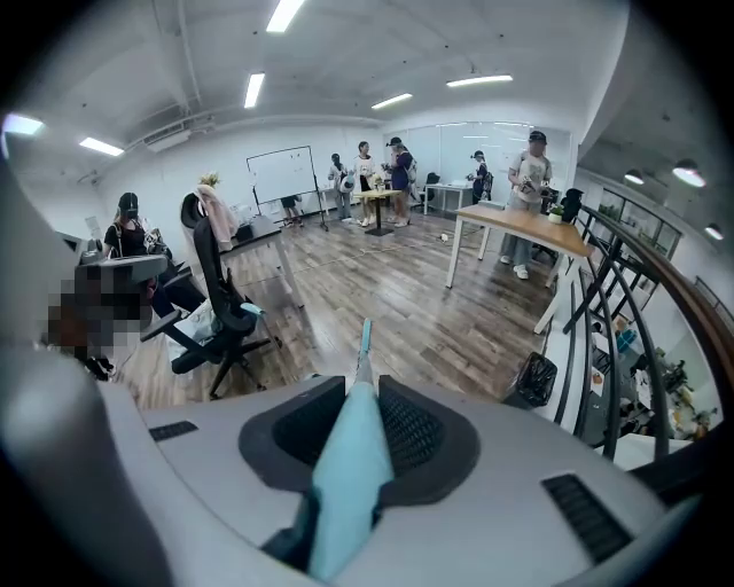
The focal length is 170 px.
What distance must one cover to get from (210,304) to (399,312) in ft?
4.56

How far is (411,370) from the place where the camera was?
3.405 ft

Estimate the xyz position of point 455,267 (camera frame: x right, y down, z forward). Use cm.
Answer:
(85.0, -22.1, 152.5)

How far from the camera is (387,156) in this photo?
5091 mm

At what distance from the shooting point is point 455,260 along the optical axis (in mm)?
1476

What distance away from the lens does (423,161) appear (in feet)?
13.73

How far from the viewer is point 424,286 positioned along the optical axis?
1.73 metres

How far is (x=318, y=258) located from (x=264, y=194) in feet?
6.35

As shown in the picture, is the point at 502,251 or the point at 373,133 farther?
the point at 373,133

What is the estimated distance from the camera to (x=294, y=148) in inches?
102.25

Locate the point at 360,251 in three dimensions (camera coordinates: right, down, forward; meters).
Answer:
(-0.080, -0.586, 2.533)

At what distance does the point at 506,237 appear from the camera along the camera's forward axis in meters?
1.83

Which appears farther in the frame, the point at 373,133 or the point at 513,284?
the point at 373,133

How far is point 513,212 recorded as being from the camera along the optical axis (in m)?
1.24

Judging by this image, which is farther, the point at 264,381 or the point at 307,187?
the point at 307,187

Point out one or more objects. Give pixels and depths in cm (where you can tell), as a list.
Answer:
- teal long-handled broom [350,459]
- whiteboard [281,172]: 275.8 cm

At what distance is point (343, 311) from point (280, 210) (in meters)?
4.13

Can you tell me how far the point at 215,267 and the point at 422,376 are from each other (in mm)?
1490
